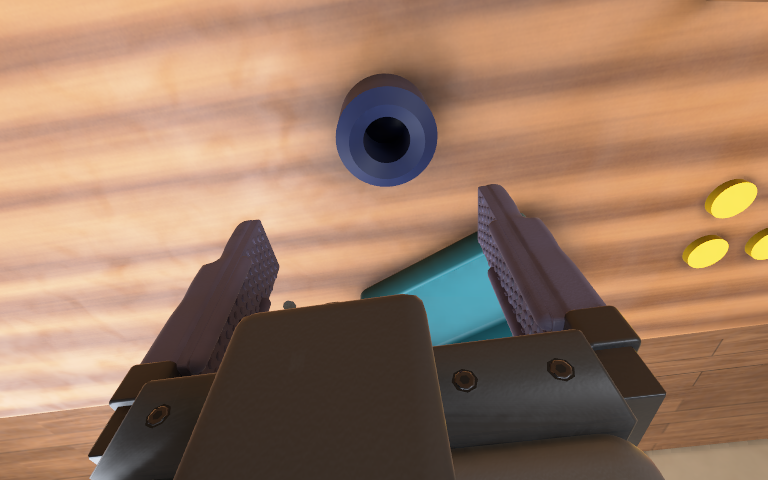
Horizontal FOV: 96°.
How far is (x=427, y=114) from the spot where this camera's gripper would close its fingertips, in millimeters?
71

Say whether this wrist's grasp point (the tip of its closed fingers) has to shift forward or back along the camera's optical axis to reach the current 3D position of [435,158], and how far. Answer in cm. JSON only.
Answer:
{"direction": "forward", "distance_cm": 7.7}

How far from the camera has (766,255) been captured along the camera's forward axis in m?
0.29

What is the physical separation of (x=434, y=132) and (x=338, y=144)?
5.3cm

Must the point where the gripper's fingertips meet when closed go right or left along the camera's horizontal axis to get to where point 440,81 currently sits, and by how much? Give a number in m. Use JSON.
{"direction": "right", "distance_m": 0.039}

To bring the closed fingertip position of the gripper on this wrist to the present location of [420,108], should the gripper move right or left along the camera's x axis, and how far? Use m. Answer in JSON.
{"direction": "right", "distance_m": 0.024}

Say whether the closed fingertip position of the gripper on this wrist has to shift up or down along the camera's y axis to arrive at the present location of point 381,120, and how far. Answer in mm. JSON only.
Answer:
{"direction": "up", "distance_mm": 69}

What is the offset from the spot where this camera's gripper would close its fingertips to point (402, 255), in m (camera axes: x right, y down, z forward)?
(0.020, 0.018, 0.124)

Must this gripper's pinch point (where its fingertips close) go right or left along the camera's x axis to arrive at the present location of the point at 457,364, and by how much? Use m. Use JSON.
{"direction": "right", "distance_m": 0.020}

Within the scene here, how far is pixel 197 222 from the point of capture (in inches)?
10.15

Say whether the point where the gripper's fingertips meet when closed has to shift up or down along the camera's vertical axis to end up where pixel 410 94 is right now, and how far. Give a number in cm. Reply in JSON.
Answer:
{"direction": "up", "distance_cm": 6.9}

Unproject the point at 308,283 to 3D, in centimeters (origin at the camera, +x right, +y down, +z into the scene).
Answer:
(-6.4, 3.7, 29.6)

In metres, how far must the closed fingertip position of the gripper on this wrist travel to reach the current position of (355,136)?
0.06

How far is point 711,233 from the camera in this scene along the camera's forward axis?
0.28 meters

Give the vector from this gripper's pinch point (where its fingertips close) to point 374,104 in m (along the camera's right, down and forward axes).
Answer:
(0.001, -0.063, 0.017)

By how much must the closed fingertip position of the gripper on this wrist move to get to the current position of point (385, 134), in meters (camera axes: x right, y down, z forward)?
(0.006, -0.062, 0.063)

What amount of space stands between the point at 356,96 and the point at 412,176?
5.4 cm

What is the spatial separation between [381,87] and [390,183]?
5.3cm

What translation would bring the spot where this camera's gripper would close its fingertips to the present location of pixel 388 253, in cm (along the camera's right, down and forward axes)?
(0.9, 1.6, 12.2)

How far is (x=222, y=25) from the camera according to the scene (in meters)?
0.19
